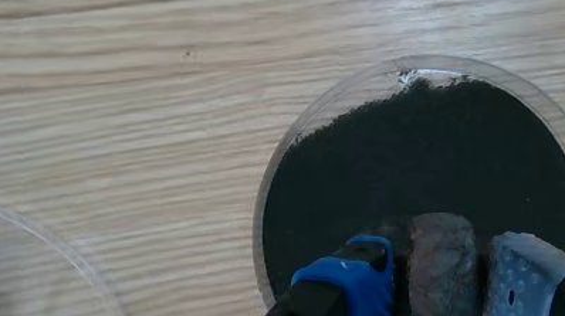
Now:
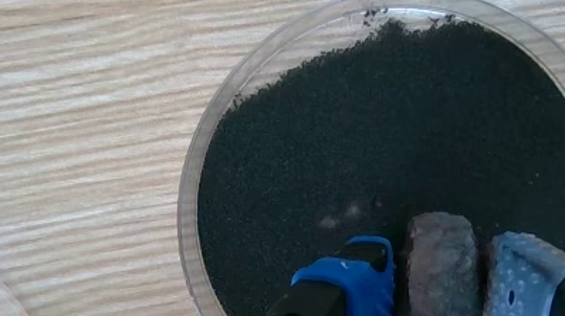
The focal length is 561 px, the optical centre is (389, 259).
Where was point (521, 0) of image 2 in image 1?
[522, 65]
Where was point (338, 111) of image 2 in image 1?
[379, 147]
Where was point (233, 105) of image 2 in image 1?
[295, 142]
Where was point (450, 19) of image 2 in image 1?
[465, 78]
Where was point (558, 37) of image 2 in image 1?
[551, 93]
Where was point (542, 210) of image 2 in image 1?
[542, 229]
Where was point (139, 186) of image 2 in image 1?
[219, 204]
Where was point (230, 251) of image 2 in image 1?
[289, 258]
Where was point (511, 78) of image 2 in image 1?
[515, 124]
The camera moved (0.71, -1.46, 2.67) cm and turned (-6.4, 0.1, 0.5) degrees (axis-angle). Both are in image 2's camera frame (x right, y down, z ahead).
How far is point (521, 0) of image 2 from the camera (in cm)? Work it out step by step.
Match in image 1: (522, 65)
Lens distortion: small
With the camera's turn undone = (522, 65) rotated by (6.4, -0.1, -0.5) degrees = (525, -9)
Shift in y = -9 - 0 = -9 px, too small to triangulate
Estimated depth: about 11.6 cm
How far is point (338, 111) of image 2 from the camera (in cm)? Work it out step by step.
Match in image 1: (379, 147)
Lens distortion: small
With the camera's turn undone = (379, 147) rotated by (6.4, -0.1, -0.5) degrees = (376, 80)
Shift in x = 376 - 338 = 38 px
Pixels from centre = 376 - 389 = -13 px
Depth = (focal length * move right - pixels from centre * move ahead) / shift = (561 * 0.71 - (-13) * 2.67) / 38 = (398.31 - (-34.71)) / 38 = 433.02 / 38 = 11.4 cm
